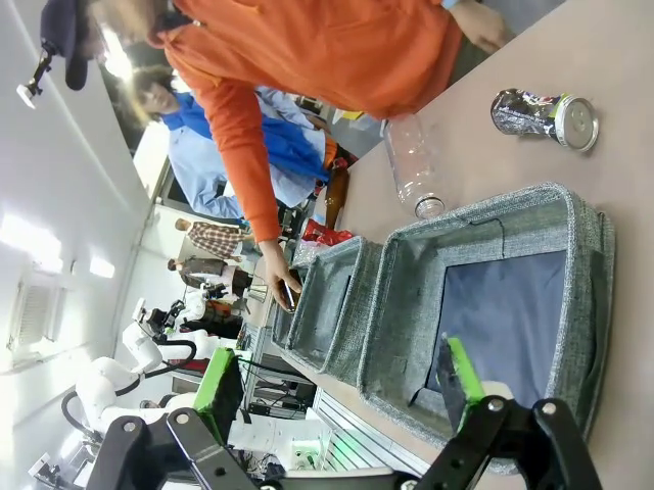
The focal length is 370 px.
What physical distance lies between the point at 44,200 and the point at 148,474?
10.116 feet

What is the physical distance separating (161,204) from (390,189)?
218.19 inches

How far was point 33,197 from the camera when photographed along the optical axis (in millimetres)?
2083

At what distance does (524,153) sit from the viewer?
0.393 meters

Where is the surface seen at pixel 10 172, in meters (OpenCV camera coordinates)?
(-2.040, -0.518, 1.724)

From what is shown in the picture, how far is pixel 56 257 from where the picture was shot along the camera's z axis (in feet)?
8.653

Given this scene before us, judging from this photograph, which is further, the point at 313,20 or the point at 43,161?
the point at 43,161

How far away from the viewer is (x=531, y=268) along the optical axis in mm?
335

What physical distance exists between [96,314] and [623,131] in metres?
4.828

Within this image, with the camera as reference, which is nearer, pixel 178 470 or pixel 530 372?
pixel 178 470

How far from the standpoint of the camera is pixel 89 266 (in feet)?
11.326

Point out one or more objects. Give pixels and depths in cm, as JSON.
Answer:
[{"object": "black can", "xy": [536, 114], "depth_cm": 32.0}]

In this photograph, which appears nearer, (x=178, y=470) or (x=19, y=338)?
(x=178, y=470)

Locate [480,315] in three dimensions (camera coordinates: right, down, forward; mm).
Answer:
(173, 72, 392)

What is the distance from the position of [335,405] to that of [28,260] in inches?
101.00

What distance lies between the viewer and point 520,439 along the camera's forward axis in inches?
3.51

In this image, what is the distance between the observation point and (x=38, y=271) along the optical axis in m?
2.334

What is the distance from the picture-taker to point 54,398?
278.3 cm
